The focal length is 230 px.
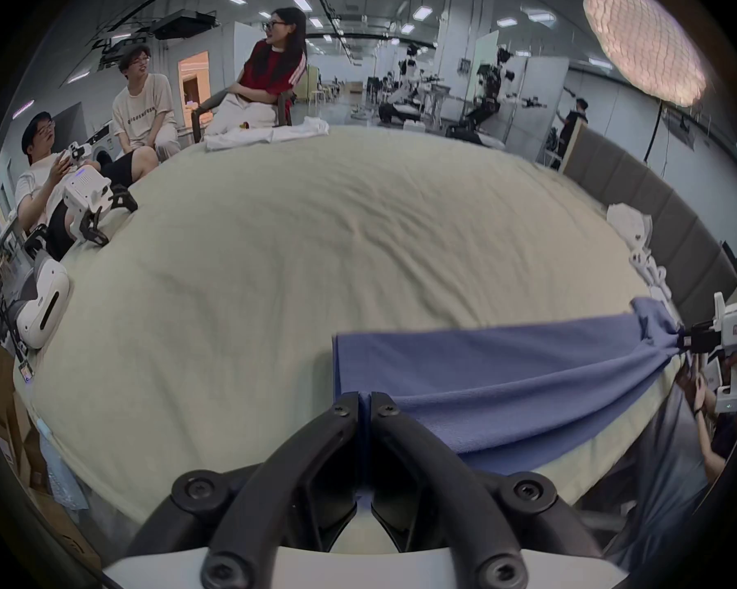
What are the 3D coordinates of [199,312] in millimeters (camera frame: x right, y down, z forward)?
(-165, 18, 187)

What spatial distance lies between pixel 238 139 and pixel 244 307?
2.356ft

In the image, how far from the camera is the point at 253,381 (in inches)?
6.14

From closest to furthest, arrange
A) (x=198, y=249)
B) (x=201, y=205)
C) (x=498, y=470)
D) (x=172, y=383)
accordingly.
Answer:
1. (x=498, y=470)
2. (x=172, y=383)
3. (x=198, y=249)
4. (x=201, y=205)

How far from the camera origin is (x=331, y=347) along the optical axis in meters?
0.183

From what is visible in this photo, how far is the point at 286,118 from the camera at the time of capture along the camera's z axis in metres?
0.960

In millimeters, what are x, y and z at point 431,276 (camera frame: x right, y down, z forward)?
(69, -19, 248)

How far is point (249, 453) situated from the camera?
12.1 centimetres

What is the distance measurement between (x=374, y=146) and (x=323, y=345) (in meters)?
0.604

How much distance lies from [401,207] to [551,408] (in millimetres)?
321

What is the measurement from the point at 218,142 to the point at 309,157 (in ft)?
1.369

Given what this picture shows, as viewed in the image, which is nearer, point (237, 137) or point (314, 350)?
point (314, 350)

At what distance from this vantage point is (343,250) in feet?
0.855

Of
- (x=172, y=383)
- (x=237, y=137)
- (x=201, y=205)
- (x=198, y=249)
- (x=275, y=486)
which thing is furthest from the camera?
(x=237, y=137)

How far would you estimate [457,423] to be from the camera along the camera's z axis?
4.67 inches

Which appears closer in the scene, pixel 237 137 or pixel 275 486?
pixel 275 486

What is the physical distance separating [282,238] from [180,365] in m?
0.183

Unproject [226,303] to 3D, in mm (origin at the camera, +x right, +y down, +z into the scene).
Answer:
(-138, 8, 198)

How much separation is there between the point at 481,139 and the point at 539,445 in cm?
282.3

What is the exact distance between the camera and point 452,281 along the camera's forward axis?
0.814ft

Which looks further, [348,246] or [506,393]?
[348,246]

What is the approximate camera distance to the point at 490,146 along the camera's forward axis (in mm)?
2007

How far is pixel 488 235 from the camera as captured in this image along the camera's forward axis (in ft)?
1.055
